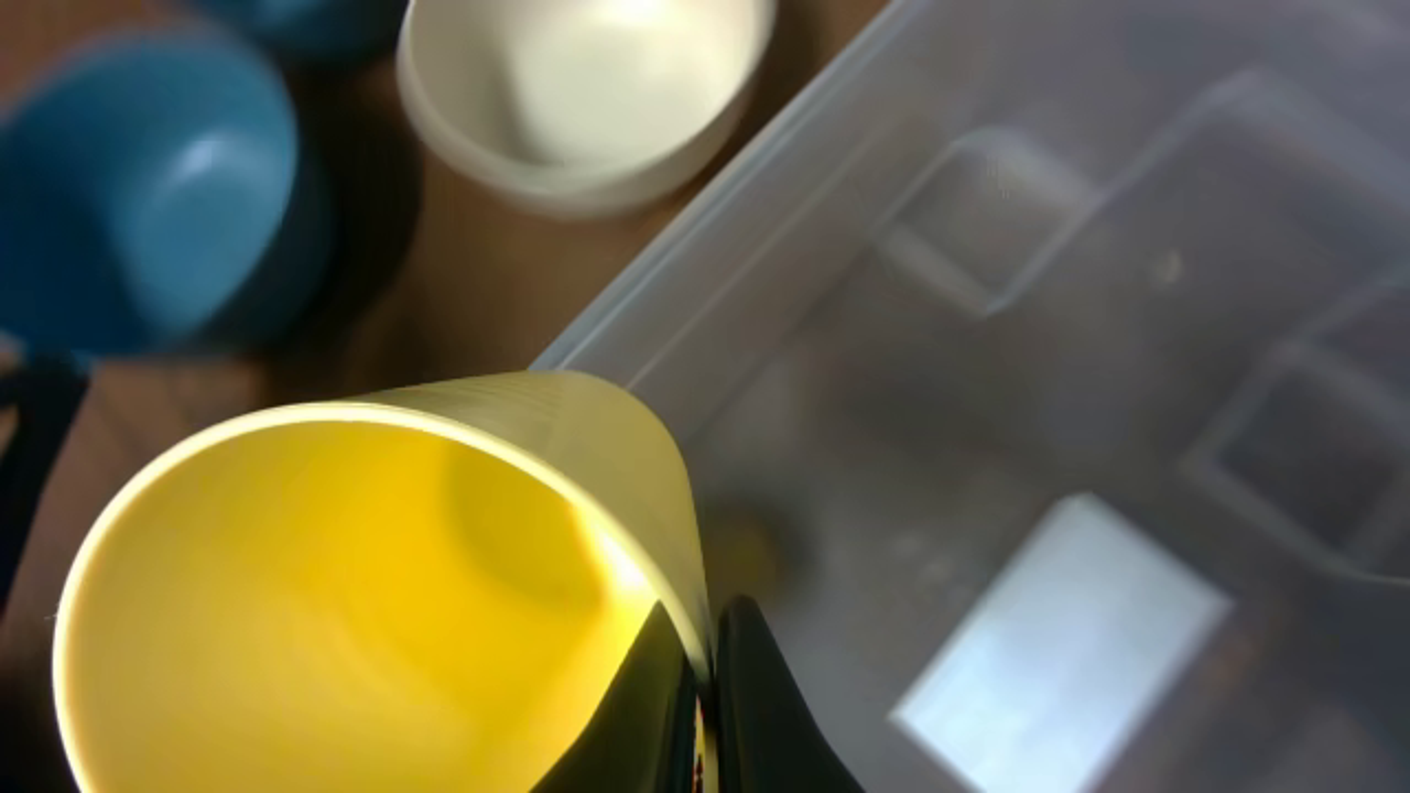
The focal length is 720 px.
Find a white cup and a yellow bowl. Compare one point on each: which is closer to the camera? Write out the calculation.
White cup: pixel (576, 98), depth: about 38.5 cm
Yellow bowl: pixel (375, 573), depth: about 13.6 cm
Compare the depths: 13.6 < 38.5
Answer: yellow bowl
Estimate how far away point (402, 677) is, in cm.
13.1
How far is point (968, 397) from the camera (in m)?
0.33
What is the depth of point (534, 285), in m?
0.36
